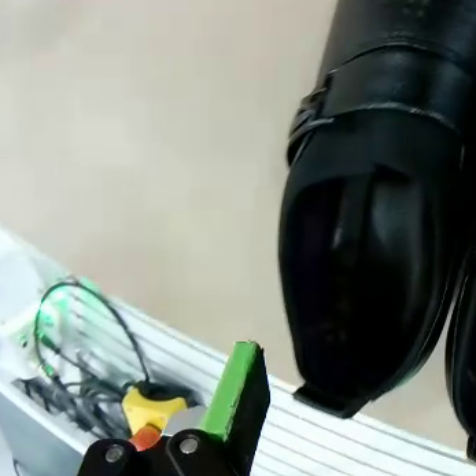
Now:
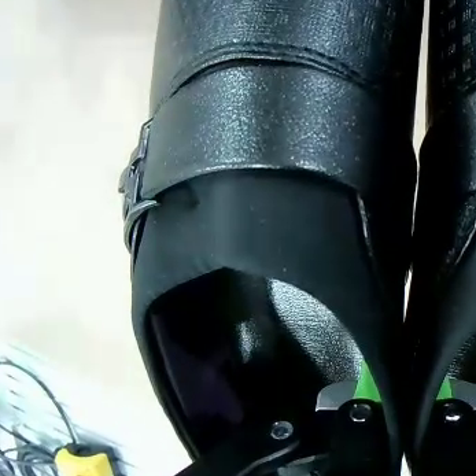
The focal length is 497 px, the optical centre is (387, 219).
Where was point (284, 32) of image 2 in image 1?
moved
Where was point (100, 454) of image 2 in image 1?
[177, 399]
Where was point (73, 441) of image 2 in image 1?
[146, 377]
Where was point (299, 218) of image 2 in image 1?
moved
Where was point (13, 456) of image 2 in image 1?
[75, 391]
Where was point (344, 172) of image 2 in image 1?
moved
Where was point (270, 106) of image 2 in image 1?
moved
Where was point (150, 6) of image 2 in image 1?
out of view
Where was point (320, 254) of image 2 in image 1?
moved
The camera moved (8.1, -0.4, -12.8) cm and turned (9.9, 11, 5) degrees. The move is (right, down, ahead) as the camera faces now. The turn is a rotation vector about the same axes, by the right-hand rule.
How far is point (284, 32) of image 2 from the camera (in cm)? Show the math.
Match in image 1: it moved, so can't triangulate
Estimated depth ≈ 9.4 cm
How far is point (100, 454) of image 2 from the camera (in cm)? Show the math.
Match in image 1: (177, 399)
Lens distortion: too large to triangulate
Estimated depth ≈ 55.9 cm
